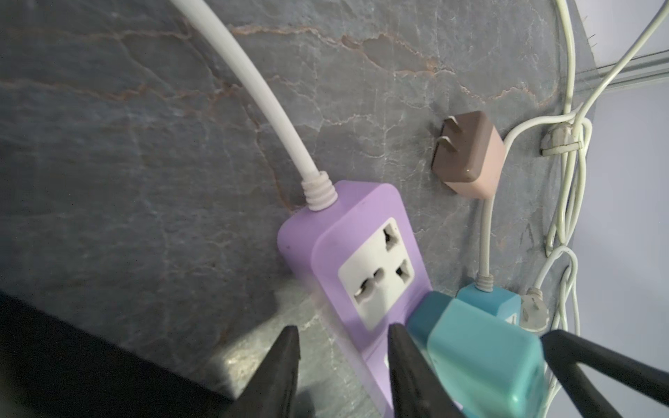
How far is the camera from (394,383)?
0.085m

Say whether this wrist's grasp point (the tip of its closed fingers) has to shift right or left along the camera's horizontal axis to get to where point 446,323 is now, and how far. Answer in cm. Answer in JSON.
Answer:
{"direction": "right", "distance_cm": 4.7}

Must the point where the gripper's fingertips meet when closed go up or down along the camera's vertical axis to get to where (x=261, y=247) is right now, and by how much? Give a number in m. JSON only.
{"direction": "up", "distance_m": 0.034}

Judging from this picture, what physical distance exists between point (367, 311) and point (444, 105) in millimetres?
140

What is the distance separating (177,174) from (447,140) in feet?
0.458

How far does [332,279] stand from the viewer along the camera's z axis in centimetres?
8.5

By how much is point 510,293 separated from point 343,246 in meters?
0.184

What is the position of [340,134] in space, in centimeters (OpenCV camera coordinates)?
(0.1, -3.3, 11.8)

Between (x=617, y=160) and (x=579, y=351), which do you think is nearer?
(x=579, y=351)

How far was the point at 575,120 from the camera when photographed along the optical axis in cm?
27.2

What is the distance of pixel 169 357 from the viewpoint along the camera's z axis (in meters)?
0.085

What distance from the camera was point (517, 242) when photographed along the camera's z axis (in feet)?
0.864

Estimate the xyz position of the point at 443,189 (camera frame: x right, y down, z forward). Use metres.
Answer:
(0.076, -0.011, 0.172)

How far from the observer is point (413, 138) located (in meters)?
0.149

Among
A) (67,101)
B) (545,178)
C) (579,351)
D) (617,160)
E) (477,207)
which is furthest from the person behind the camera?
(617,160)

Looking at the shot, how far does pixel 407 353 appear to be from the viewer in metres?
0.076

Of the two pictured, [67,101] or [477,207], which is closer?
[67,101]

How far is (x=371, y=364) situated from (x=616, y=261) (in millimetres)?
584

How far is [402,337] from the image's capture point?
0.084m

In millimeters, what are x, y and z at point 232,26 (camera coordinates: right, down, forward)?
(-39, -62, 87)

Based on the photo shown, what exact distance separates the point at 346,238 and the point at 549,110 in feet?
1.116

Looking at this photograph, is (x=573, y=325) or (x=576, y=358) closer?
(x=576, y=358)

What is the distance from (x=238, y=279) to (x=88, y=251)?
0.045 metres

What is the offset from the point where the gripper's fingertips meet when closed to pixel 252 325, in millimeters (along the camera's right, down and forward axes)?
(-36, -2, 7)

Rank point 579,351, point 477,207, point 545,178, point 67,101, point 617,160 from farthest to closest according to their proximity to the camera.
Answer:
point 617,160, point 545,178, point 477,207, point 579,351, point 67,101

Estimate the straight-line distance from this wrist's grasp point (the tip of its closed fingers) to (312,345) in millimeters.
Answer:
33

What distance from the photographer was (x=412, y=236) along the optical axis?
0.355 feet
